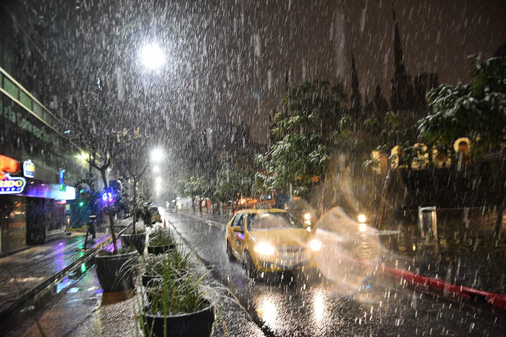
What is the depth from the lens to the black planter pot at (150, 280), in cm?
491.4
